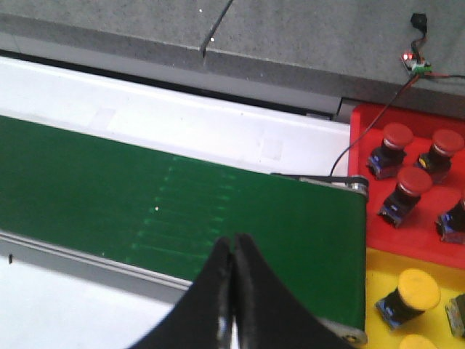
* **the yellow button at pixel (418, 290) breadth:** 37 millimeters
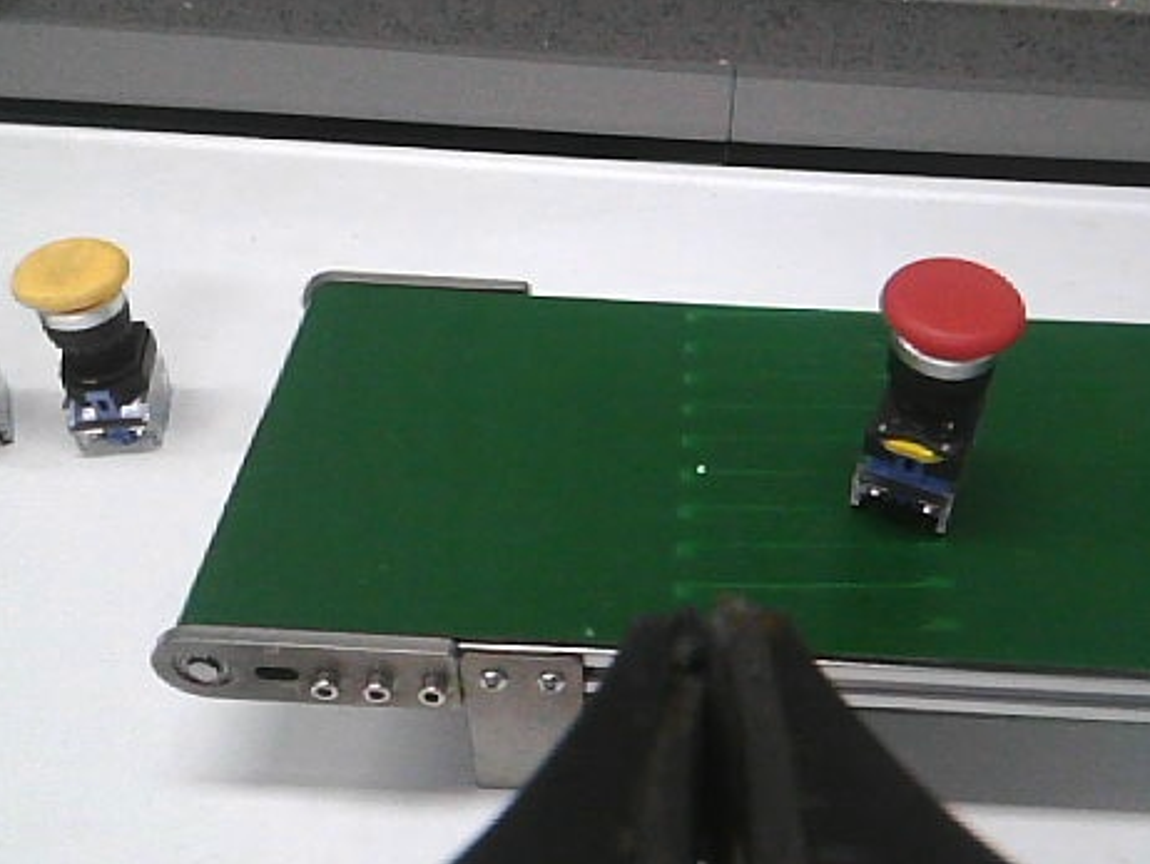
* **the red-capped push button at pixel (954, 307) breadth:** 38 millimeters
